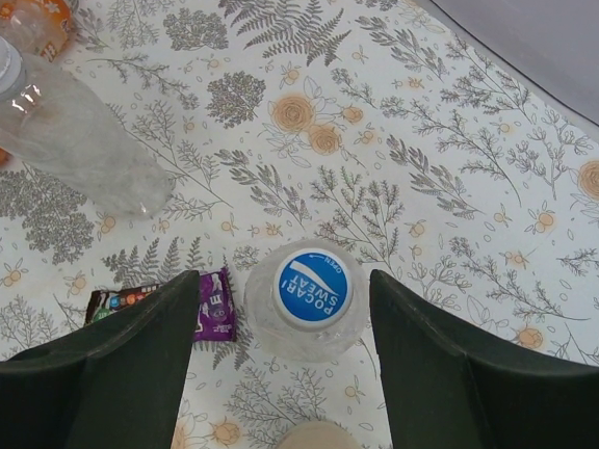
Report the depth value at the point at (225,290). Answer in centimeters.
34.3 cm.
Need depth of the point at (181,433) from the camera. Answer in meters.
0.327 m.
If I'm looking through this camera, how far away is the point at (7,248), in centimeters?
36.4 cm.
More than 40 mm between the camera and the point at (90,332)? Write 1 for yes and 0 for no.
1
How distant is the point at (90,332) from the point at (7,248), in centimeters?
35.5 cm.
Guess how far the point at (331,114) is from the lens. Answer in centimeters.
39.6 cm.
